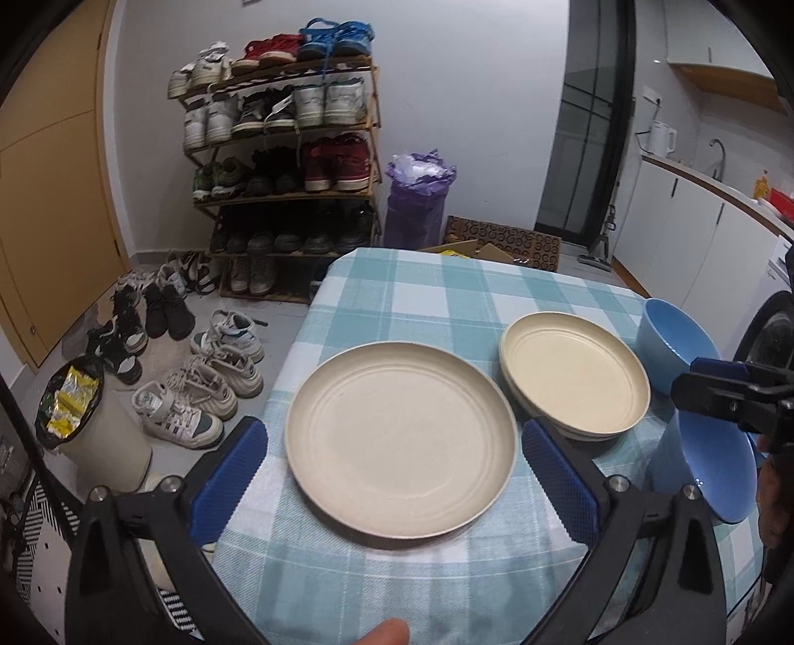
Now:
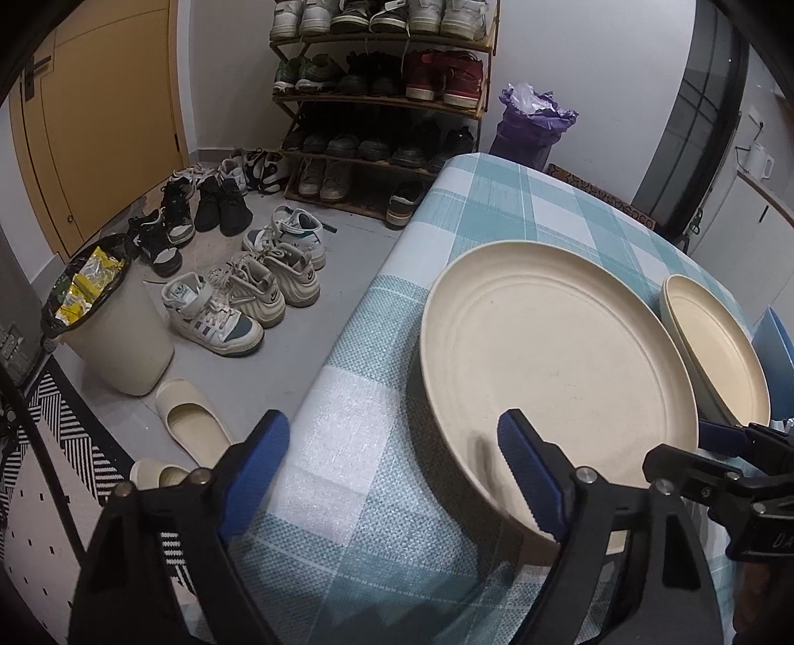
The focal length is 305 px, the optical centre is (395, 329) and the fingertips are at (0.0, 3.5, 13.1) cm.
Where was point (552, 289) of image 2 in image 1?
[390, 371]
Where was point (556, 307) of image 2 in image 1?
[392, 385]
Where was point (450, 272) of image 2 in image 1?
[304, 386]
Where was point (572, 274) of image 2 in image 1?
[408, 356]
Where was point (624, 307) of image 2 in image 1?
[453, 370]
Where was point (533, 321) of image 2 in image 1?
[370, 400]
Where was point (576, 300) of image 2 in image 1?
[411, 375]
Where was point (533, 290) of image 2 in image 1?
[374, 377]
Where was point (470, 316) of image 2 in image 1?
[325, 407]
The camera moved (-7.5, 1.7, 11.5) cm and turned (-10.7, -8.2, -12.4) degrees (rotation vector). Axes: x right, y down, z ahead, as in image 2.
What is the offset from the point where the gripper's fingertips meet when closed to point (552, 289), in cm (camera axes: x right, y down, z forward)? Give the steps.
Same point in image 1: (390, 371)
Lens distortion: too large to triangulate
Depth ~ 19.1 cm
Right of the camera ~ 10.9 cm
Down from the camera ~ -2.8 cm
From the fingertips = (right, down, depth) - fingertips = (10.9, -2.8, 19.1) - (0.0, 3.5, 13.1) = (10.9, -6.3, 6.0) cm
Between the fingers? no
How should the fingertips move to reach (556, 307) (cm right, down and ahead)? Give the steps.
Same point in image 1: (392, 385)
Lens distortion: too large to triangulate
Depth ~ 18.4 cm
Right of the camera ~ 10.8 cm
Down from the camera ~ -1.5 cm
From the fingertips = (right, down, depth) - fingertips = (10.8, -1.5, 18.4) - (0.0, 3.5, 13.1) = (10.8, -5.0, 5.3) cm
Between the fingers? no
